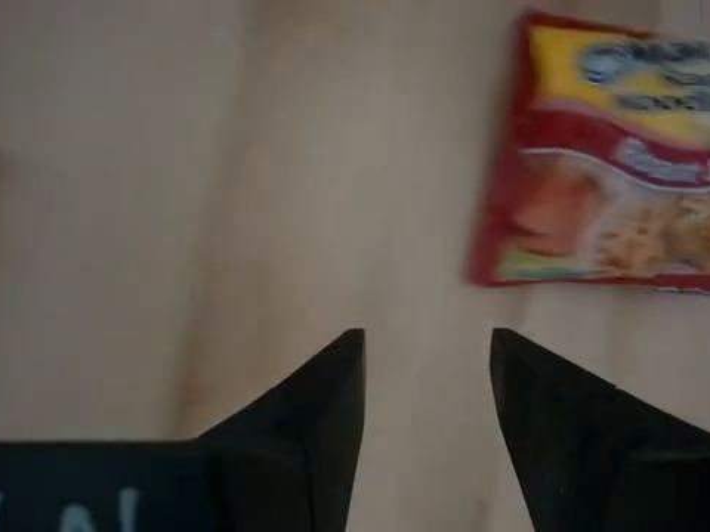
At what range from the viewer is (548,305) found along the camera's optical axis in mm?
212

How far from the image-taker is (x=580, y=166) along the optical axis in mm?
180

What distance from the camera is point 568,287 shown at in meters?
0.214

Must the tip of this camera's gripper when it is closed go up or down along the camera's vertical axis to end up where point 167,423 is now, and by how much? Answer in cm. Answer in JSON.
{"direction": "down", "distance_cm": 3.8}

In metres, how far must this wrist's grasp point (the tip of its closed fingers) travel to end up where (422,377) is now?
0.095

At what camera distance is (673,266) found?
0.188 metres

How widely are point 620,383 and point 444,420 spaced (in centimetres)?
9.0

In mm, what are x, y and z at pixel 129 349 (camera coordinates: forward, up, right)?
(179, -30, -81)

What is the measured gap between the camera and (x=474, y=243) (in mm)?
206

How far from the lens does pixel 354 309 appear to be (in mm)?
195

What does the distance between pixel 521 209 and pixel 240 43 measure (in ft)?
0.429

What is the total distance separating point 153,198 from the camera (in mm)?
183

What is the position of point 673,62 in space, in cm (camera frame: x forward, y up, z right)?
(17.2, 7.7, 12.1)

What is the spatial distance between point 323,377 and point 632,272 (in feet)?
0.552

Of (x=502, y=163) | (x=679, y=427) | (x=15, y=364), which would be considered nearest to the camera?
(x=679, y=427)

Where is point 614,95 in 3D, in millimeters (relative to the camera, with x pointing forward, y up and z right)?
(175, 65, 99)

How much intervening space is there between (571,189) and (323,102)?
10.6 centimetres

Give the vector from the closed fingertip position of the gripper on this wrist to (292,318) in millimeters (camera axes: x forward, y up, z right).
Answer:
(82, -1, -43)

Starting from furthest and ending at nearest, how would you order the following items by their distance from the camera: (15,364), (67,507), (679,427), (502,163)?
(502,163) > (15,364) > (679,427) > (67,507)

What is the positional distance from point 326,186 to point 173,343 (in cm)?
8.3

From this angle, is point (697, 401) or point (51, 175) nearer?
point (51, 175)

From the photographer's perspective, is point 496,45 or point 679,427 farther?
point 496,45

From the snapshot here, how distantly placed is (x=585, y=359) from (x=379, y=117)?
0.144 m

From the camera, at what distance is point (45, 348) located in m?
0.174

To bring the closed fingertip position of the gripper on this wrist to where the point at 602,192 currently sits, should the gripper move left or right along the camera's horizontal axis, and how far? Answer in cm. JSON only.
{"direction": "right", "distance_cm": 7.8}

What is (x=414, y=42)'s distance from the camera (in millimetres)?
205
